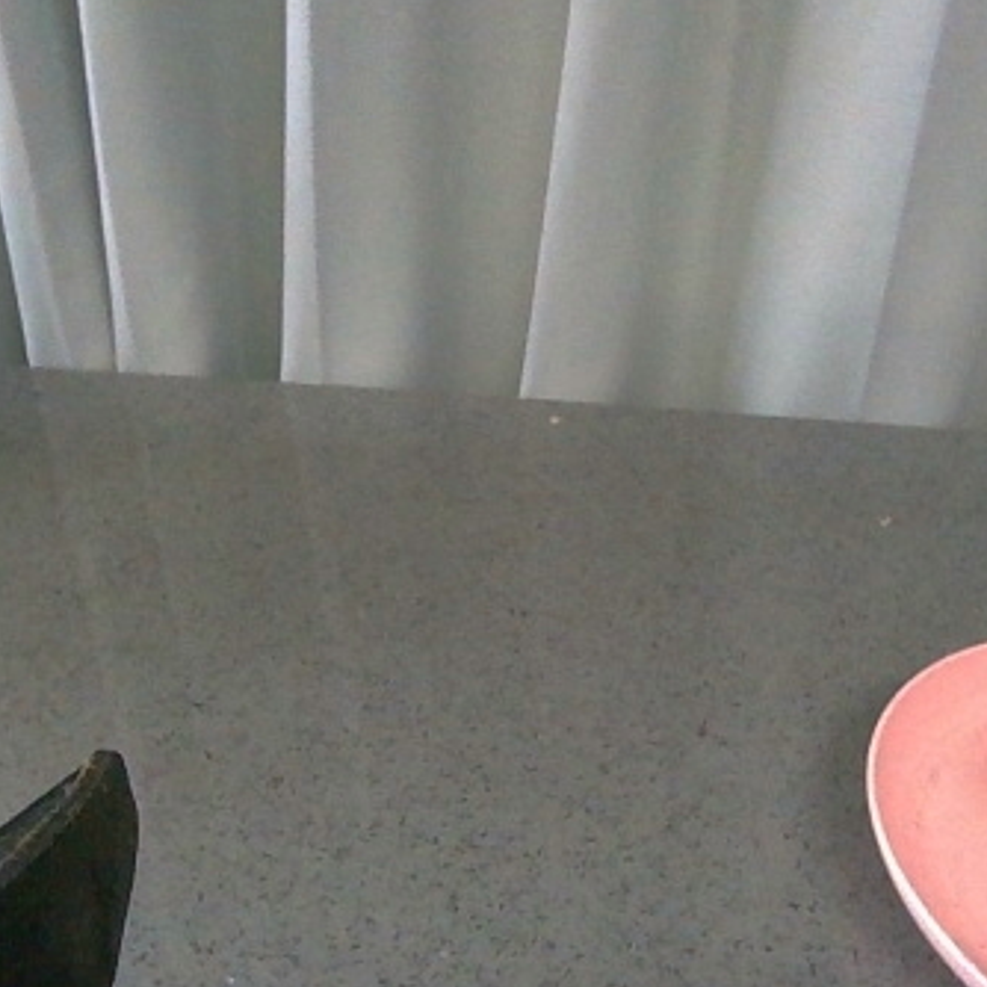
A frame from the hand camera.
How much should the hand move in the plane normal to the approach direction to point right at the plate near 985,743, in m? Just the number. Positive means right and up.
[+0.189, -0.228]

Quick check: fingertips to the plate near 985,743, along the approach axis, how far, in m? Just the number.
0.289

